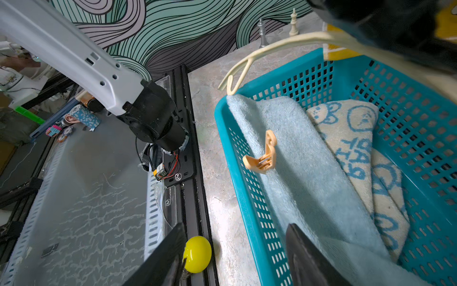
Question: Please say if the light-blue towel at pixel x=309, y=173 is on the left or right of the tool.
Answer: right

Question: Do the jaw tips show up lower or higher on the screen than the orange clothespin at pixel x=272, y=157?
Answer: lower

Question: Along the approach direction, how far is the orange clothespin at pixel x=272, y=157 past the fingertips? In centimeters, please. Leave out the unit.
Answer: 7.6

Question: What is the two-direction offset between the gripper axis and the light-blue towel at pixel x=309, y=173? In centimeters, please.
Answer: 9.9 right, 4.1 down

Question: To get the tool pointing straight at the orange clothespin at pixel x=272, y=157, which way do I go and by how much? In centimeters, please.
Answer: 3.9 right, 0.2 up

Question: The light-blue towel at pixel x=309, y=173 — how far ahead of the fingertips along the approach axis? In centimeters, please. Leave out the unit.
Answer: 11.0

